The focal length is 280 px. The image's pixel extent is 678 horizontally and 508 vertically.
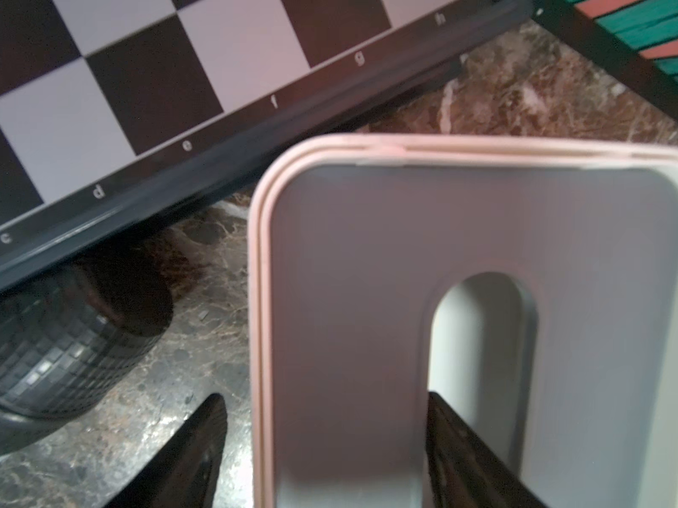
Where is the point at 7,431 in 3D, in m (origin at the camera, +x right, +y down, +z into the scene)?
(-0.096, 0.048, 0.077)

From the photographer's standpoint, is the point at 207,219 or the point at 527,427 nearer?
the point at 527,427

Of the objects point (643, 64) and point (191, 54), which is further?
point (643, 64)

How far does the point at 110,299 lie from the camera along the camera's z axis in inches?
3.12

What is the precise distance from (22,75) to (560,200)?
14.4 cm

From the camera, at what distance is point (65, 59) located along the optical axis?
0.230ft

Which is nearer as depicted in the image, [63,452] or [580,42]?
[63,452]

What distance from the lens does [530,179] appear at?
0.07 m

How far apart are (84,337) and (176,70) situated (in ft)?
0.24

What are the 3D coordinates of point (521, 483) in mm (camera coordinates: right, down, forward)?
(38, 45, 64)

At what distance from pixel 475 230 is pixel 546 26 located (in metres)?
0.12

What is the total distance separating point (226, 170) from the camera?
8.1cm

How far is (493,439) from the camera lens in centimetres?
8.7

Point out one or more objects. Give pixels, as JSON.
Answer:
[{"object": "grey-lidded tissue box", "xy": [362, 263]}]

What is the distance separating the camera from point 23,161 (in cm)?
7.1

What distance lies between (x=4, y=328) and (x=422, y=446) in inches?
4.63

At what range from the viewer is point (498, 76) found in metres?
0.13

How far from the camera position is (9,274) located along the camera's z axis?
0.07 metres
